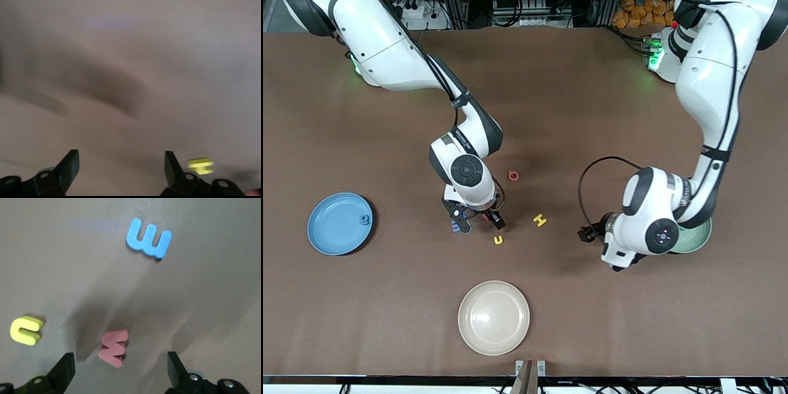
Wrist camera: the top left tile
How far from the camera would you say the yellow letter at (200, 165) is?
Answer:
24.8cm
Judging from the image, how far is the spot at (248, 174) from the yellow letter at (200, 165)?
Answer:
9.8cm
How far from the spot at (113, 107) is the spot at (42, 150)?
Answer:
13.2cm
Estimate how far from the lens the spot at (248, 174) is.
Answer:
27.1cm
